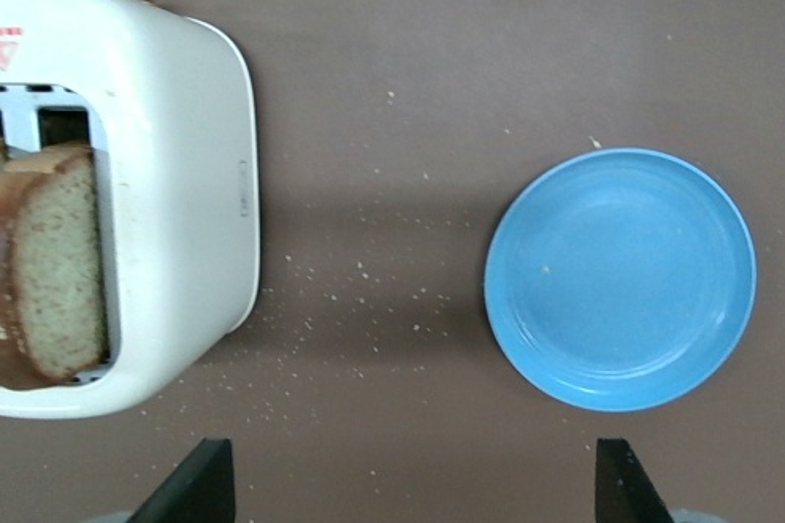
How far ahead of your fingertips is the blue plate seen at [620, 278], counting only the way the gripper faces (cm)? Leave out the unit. 30.2
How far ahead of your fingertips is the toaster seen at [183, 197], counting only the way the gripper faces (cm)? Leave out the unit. 16.2
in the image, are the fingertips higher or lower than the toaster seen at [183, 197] lower
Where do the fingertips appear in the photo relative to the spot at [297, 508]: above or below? above
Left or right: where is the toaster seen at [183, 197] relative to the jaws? left
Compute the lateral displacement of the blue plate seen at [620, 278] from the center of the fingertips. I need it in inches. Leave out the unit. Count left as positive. -5.3
